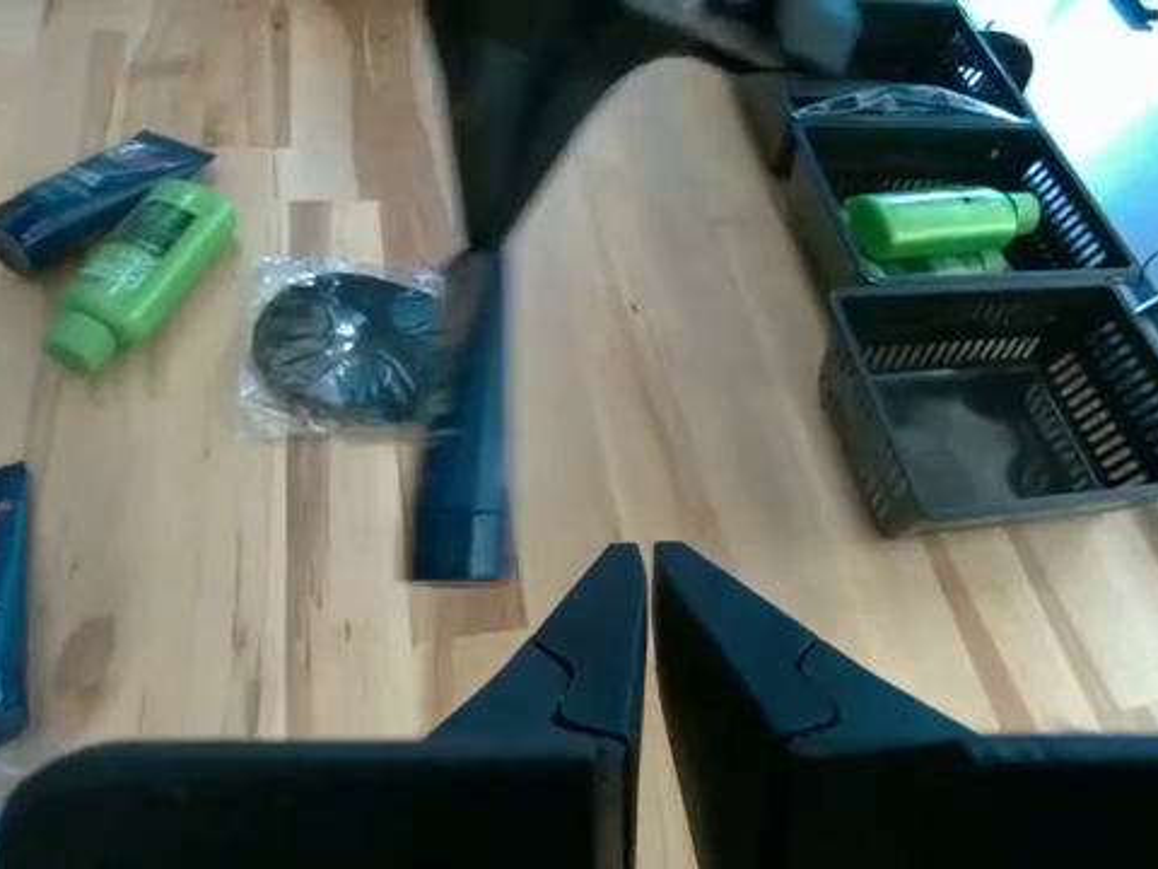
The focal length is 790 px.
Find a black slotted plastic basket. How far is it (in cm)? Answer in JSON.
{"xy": [1009, 406], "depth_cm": 39.4}
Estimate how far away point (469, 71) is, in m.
0.206
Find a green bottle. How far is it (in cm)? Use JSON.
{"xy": [145, 266], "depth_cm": 32.6}
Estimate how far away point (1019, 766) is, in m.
0.035
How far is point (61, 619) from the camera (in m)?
0.271
